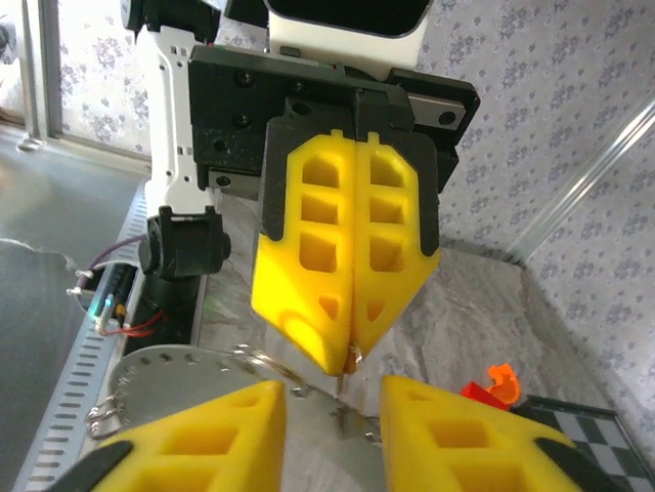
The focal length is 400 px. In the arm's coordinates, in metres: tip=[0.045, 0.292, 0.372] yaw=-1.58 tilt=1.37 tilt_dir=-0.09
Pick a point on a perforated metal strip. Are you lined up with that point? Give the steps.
Perforated metal strip: at (57, 441)
Spot straight below the gripper: below the picture
Offset right in the picture ≈ -0.133 m
Offset up in the picture ≈ 0.129 m
Picture right, in the arm's axes = (cos(yaw), sin(yaw)) = (cos(-1.58), sin(-1.58)) = (-0.009, -1.000)
Picture up, in the arm's axes = (-sin(yaw), cos(yaw)) = (1.000, -0.009)
Move = offset right × picture right + offset up × picture up = -0.133 × (-0.009, -1.000) + 0.129 × (1.000, -0.009) = (0.130, 0.132) m
Target = tip + move = (0.045, 0.292) + (0.130, 0.132) = (0.175, 0.424) m
Length of the move = √(0.130² + 0.132²) = 0.185 m
Lined up (within 0.02 m)? 0.185 ≥ 0.02, so no
